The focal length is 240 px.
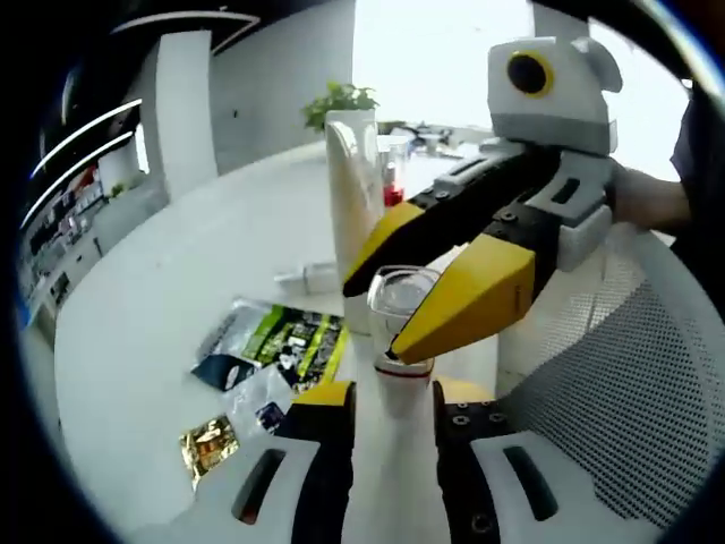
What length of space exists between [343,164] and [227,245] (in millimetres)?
372

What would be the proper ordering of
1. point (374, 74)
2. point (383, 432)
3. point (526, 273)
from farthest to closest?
1. point (374, 74)
2. point (383, 432)
3. point (526, 273)

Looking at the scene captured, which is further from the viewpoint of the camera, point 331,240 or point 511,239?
point 331,240

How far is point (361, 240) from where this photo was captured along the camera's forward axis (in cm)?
12.9

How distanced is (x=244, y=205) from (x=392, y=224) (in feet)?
1.865

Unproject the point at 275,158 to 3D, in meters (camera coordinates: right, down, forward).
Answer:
(-0.578, -0.636, 1.054)

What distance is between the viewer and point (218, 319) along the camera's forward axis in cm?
23.0

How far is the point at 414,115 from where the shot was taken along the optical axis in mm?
1887

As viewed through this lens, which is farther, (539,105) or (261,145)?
(261,145)

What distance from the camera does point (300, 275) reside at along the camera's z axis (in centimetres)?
24.8

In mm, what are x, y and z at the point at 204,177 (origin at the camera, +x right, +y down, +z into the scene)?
(-2053, -1151, 1961)

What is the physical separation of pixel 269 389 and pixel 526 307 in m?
0.193

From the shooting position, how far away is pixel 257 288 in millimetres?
272

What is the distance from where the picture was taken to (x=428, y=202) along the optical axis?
10.2 cm

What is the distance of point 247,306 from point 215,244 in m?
0.223

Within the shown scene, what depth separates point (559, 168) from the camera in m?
0.080

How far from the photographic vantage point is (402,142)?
0.154m
